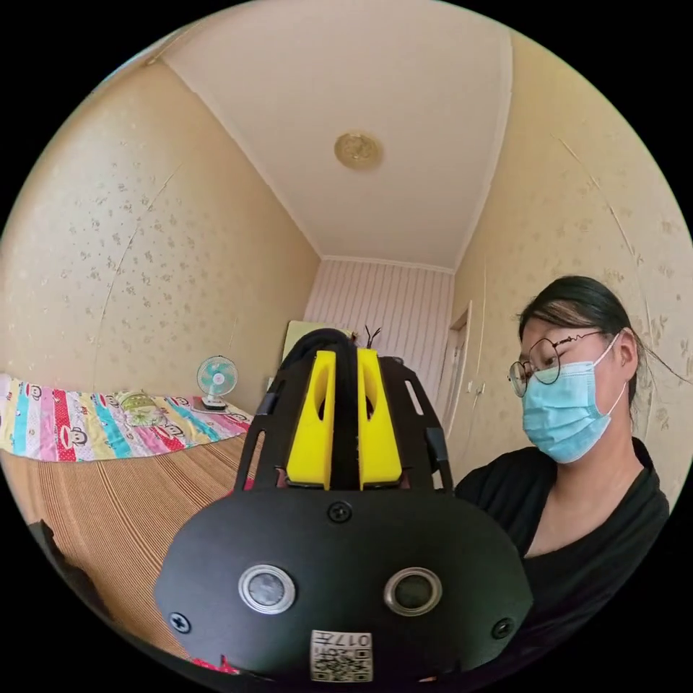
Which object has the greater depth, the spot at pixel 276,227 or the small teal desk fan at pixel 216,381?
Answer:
That's the spot at pixel 276,227.
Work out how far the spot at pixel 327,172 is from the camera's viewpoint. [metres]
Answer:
Maybe 1.792 metres.
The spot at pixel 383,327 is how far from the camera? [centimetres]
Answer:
Close to 308.9 centimetres.
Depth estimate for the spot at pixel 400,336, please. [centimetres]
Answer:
Estimated at 301.0 centimetres.
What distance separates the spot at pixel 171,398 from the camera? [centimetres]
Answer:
It's roughly 145.8 centimetres from the lens.
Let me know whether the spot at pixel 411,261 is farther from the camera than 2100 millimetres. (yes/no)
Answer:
Yes.
